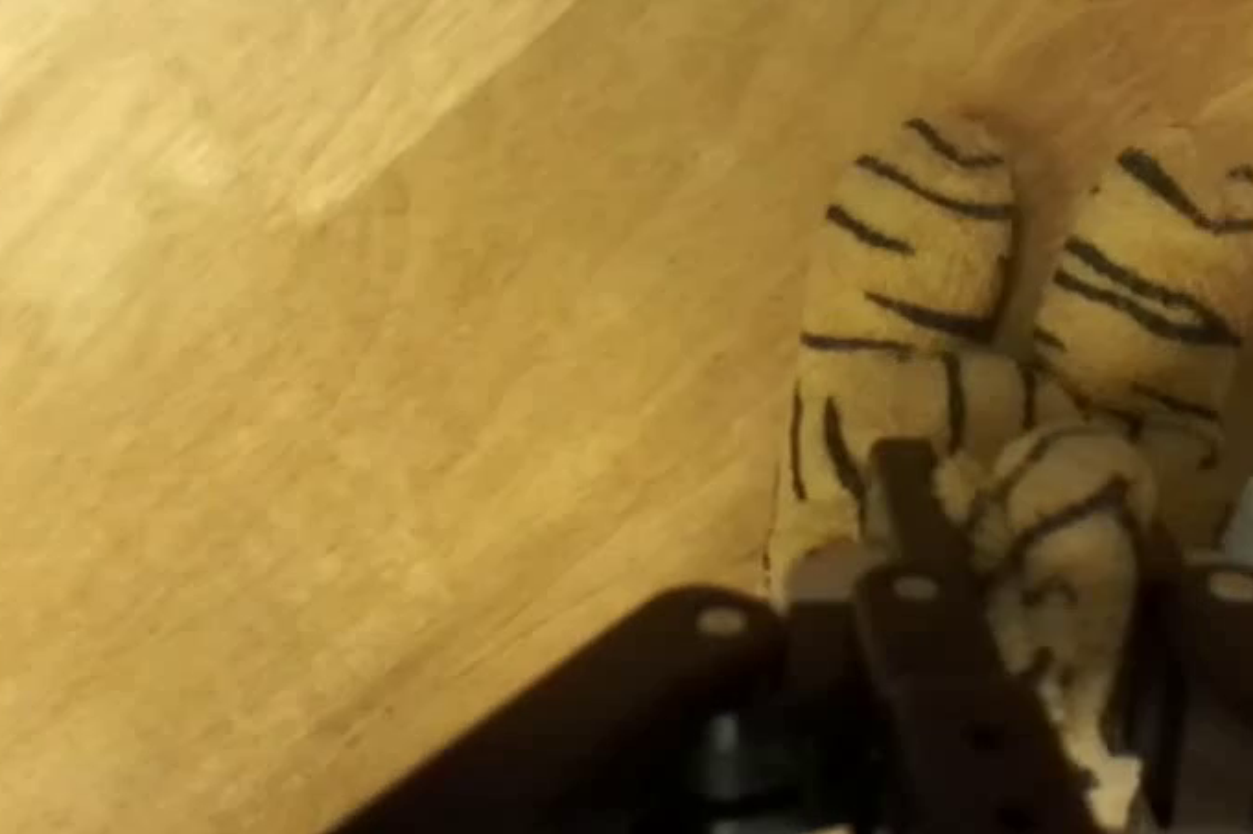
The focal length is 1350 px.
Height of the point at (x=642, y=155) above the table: 0.0 cm
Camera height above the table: 22.5 cm
